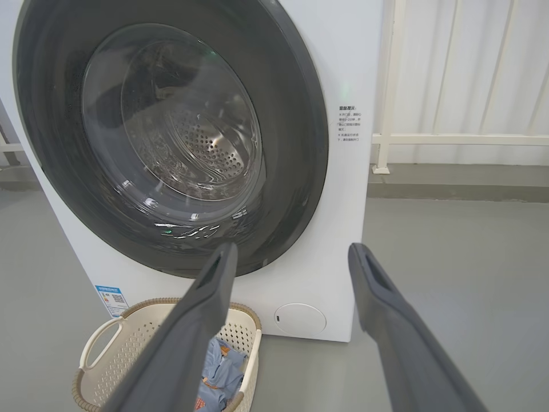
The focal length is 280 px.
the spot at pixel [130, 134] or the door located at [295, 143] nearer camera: The door located at [295, 143].
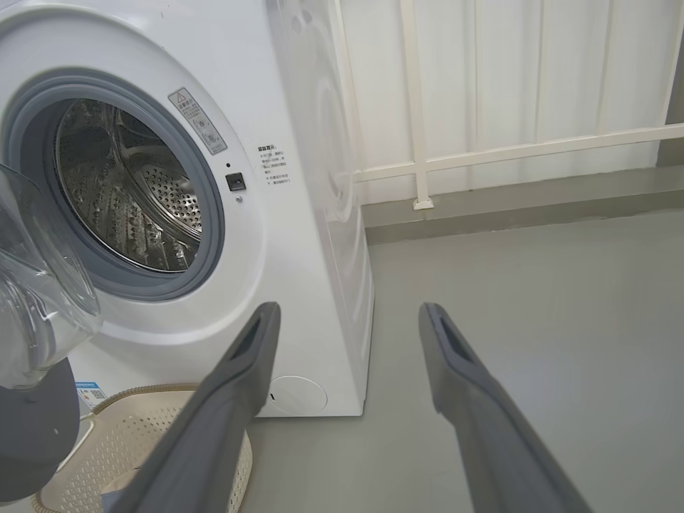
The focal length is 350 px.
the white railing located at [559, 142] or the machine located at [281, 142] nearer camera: The machine.
